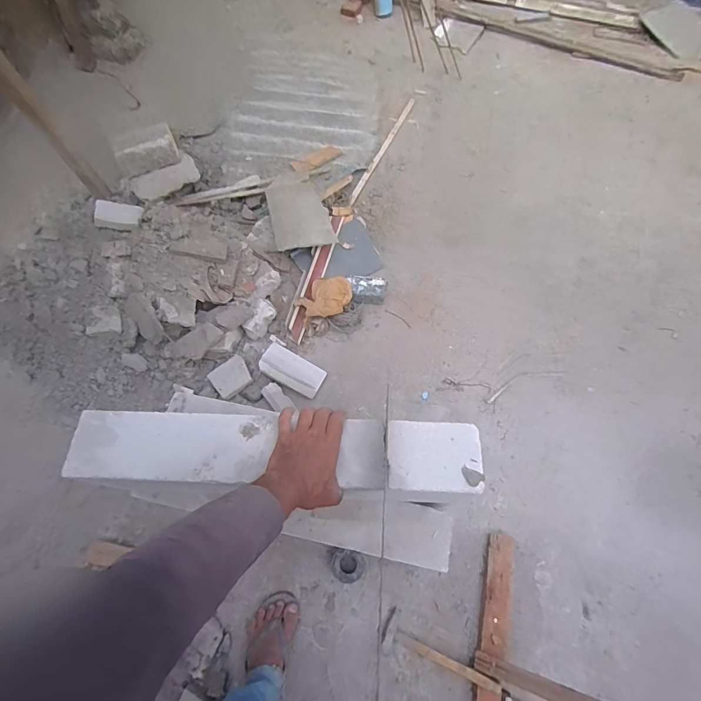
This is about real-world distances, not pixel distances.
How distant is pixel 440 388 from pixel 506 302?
373 millimetres

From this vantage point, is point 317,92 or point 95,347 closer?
point 95,347

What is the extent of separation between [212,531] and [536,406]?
3.500ft

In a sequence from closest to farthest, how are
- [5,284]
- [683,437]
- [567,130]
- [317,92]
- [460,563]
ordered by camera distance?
[460,563]
[683,437]
[5,284]
[567,130]
[317,92]

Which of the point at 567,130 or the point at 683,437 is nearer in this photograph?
the point at 683,437

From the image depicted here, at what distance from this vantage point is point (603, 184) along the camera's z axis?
4.869ft

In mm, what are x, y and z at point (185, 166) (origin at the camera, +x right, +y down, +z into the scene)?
(-533, -596, 1265)

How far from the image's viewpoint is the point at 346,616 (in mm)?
996

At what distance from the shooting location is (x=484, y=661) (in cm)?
92.1

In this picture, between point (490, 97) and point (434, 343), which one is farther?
point (490, 97)

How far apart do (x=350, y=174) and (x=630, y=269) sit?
106.4cm

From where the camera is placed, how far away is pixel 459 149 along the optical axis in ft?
5.166

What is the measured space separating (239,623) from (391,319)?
960mm

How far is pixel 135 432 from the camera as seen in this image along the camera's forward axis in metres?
0.581

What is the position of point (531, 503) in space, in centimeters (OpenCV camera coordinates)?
(49.8, 42.0, 107.7)

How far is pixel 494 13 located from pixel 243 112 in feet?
4.490

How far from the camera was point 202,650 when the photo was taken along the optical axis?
3.138 ft

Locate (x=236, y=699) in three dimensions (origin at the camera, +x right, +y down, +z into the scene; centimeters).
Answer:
(-23.0, 70.6, 79.1)

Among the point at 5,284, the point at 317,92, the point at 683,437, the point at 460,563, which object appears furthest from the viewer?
the point at 317,92

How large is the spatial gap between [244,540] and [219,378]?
919mm

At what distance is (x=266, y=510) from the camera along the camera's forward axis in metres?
0.409

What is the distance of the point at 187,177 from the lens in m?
1.291

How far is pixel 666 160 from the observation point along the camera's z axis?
1.581 metres
